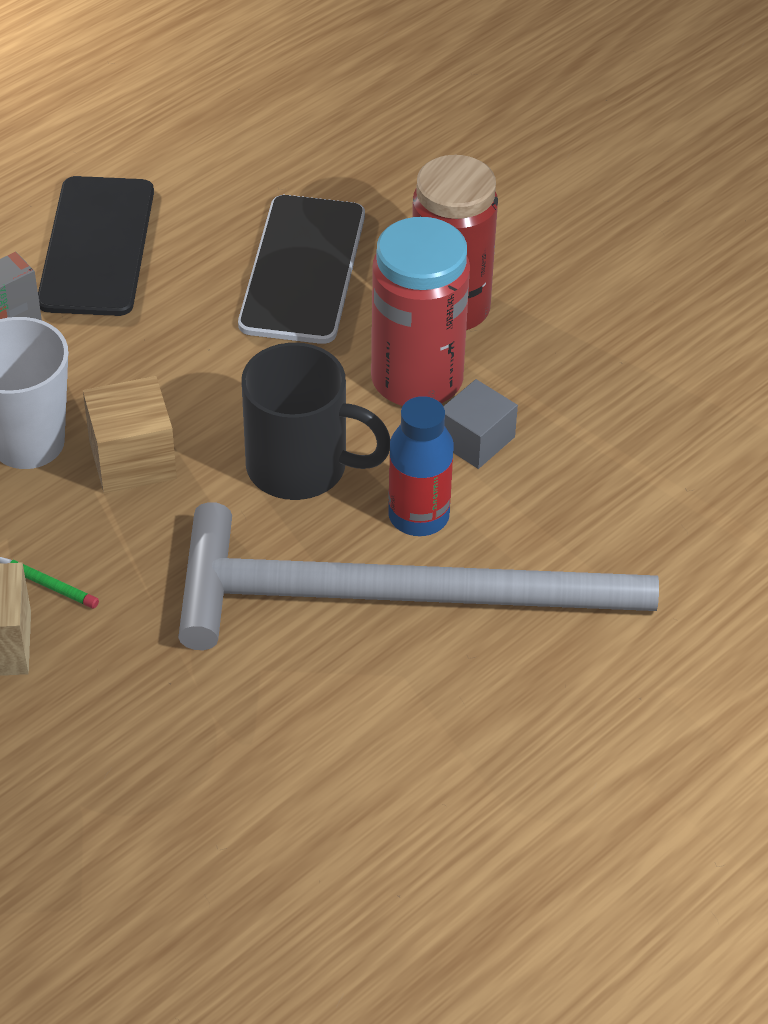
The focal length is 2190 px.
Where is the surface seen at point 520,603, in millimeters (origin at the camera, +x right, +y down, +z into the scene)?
(94, 63, 1504)

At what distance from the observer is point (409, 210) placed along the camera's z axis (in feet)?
5.846

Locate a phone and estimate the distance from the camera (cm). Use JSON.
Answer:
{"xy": [96, 246], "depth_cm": 173.6}

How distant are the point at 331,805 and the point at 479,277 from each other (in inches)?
17.69

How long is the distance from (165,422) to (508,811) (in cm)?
37.6

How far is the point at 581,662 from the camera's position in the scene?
1486mm

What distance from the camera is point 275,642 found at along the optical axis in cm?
149.3

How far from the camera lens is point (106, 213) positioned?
5.781 feet

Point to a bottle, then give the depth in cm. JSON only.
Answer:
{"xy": [420, 469], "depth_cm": 150.2}

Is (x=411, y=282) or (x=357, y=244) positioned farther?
(x=357, y=244)

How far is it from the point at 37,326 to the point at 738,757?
57.7 centimetres

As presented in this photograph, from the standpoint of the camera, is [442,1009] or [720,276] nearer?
[442,1009]

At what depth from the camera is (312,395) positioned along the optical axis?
5.225 ft

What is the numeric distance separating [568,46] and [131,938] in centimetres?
94.2

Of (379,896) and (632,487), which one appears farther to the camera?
(632,487)

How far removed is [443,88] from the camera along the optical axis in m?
1.885

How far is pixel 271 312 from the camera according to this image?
5.546 ft

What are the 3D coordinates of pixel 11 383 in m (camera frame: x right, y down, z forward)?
(-0.272, -0.094, 1.599)

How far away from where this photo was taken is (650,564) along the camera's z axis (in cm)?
154.2
